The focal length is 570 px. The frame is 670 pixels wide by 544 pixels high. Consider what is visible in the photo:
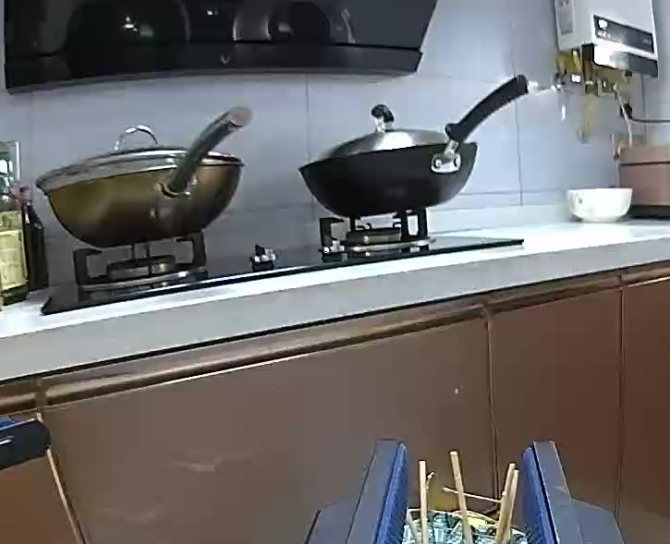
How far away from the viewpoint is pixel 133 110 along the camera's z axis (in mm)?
1084

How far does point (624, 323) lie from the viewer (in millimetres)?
873

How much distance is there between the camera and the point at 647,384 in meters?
0.917

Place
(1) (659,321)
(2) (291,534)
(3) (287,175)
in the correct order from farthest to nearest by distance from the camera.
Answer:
(3) (287,175), (1) (659,321), (2) (291,534)

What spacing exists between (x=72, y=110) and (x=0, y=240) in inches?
15.05

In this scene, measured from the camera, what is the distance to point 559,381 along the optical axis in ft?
2.680

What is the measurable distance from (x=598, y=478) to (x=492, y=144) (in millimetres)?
896

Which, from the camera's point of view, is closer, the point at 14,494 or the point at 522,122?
the point at 14,494

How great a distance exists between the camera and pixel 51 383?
53.4 cm

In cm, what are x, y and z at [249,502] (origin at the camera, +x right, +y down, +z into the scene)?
(-10.9, 26.6, 63.0)

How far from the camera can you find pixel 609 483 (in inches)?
35.39

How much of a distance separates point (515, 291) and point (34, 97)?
38.38 inches

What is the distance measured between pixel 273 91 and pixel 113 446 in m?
0.856

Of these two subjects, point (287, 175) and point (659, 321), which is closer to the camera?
point (659, 321)

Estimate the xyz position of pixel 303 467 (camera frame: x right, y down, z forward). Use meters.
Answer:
(-0.044, 0.231, 0.655)

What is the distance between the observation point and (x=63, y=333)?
20.99 inches

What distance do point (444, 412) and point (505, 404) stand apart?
10.9 cm

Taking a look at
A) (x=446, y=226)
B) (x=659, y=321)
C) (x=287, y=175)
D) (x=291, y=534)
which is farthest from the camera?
(x=446, y=226)

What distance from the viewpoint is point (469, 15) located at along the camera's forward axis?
138.2 cm

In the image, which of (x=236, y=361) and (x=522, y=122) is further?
(x=522, y=122)

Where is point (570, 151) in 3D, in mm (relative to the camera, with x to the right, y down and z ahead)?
(674, -365, 1541)

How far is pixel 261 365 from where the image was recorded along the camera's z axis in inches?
24.65

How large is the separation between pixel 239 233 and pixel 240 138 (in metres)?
0.200
